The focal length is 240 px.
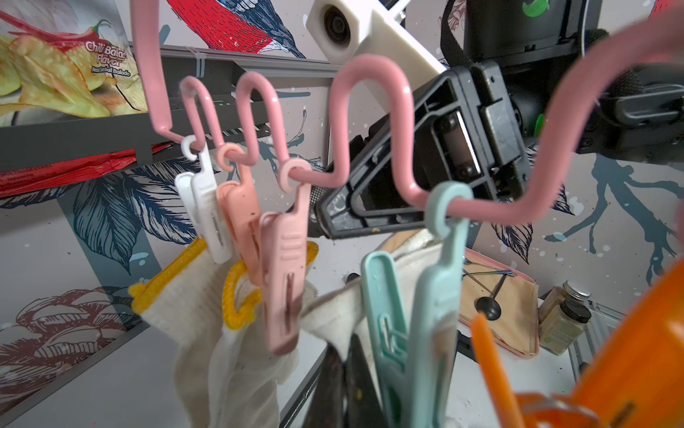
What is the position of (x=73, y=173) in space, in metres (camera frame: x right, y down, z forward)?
(-0.248, -0.031, 0.222)

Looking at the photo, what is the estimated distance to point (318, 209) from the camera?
93 millimetres

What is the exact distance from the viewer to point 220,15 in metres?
0.435

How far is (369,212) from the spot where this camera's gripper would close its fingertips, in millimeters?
51

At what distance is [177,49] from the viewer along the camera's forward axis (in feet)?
1.157

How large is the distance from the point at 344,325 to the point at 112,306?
555 millimetres

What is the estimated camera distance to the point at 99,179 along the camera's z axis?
0.372 meters

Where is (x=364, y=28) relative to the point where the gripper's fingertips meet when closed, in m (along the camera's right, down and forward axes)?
(0.013, -0.143, 0.036)

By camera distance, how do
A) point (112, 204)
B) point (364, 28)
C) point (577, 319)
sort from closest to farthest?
1. point (364, 28)
2. point (112, 204)
3. point (577, 319)

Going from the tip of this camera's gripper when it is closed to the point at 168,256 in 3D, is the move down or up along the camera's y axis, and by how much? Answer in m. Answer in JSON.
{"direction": "down", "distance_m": 0.042}

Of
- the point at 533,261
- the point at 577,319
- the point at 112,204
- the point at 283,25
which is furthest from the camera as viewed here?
the point at 533,261

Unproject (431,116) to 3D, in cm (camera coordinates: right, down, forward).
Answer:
(4.0, -3.8, 10.5)

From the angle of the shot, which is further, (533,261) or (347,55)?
(533,261)

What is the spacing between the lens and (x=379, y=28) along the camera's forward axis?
0.132 metres

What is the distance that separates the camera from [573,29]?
0.464 feet

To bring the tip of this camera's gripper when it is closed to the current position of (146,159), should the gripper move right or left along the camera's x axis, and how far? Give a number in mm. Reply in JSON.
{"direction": "left", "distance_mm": 215}

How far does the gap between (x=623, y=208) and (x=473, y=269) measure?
331 mm

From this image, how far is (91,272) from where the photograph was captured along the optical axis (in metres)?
0.395

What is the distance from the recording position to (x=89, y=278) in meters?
0.395

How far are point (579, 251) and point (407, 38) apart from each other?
2.474 feet

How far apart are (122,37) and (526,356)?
0.773 metres

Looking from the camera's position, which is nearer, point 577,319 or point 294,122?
point 577,319

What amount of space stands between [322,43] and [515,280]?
0.740 m

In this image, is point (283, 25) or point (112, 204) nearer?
point (112, 204)

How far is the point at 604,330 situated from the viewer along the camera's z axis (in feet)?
1.806

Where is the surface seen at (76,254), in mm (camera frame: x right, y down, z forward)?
(-412, 66, 373)

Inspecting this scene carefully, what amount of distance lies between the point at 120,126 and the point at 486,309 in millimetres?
694
